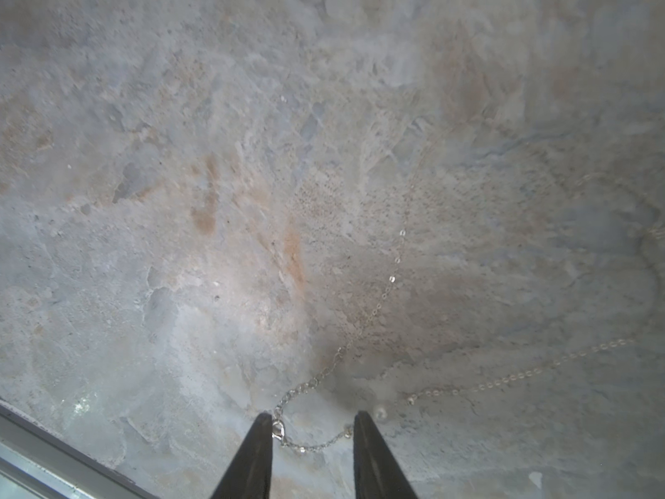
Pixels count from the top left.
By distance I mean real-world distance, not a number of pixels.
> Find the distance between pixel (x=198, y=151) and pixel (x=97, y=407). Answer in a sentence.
The 3D distance between pixel (x=198, y=151) and pixel (x=97, y=407) comes to 134 mm.
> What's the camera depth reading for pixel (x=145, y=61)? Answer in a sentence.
The photo places pixel (x=145, y=61) at a depth of 117 mm.
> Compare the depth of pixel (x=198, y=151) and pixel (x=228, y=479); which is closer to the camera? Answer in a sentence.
Between pixel (x=198, y=151) and pixel (x=228, y=479), the one closer to the camera is pixel (x=228, y=479).
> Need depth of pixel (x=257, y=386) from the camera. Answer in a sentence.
Pixel (x=257, y=386) sits 125 mm from the camera.
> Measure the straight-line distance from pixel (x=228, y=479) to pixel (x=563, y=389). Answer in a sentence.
The direct distance between pixel (x=228, y=479) and pixel (x=563, y=389) works out to 127 mm.
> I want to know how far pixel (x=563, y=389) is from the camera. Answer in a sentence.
The distance from the camera to pixel (x=563, y=389) is 115 mm.
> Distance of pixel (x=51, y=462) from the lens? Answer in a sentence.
The distance from the camera to pixel (x=51, y=462) is 138 mm.
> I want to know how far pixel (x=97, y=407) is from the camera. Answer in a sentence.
Pixel (x=97, y=407) has a depth from the camera of 133 mm.
